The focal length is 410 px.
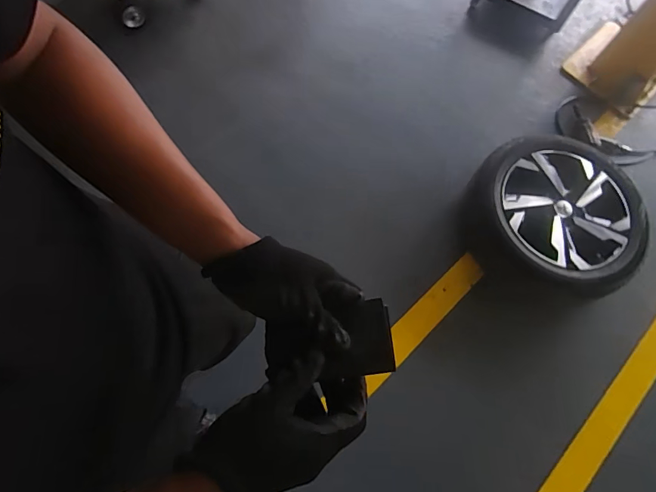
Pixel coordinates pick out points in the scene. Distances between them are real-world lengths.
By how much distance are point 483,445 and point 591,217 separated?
2.864ft

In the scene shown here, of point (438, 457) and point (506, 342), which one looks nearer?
point (438, 457)

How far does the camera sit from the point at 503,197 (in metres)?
1.41

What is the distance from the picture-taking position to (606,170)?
4.785 feet

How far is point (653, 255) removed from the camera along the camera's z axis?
5.348ft

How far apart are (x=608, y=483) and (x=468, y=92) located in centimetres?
157.6

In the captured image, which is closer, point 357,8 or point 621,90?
point 621,90

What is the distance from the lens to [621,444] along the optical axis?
1.29 metres

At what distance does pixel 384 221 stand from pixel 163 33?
1.33 metres

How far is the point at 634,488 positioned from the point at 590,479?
0.11 metres

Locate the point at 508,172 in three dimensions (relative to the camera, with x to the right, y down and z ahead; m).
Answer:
(0.649, -0.266, 1.434)

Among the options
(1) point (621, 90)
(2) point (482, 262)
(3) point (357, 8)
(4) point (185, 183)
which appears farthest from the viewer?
(3) point (357, 8)

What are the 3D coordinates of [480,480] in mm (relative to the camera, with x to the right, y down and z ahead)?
(411, 629, 1096)

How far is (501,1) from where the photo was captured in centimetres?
195.2

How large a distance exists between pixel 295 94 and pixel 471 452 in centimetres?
157.9

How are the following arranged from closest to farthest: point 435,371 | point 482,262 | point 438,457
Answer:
1. point 438,457
2. point 435,371
3. point 482,262

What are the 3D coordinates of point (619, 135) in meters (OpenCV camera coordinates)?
(1.352, -0.512, 1.828)

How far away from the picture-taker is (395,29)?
197.8 cm

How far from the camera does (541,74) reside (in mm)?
1874

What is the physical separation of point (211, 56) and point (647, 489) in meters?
2.26

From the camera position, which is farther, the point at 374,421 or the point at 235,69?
the point at 235,69

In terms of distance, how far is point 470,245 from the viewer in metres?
1.52

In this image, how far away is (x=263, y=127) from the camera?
5.929 ft
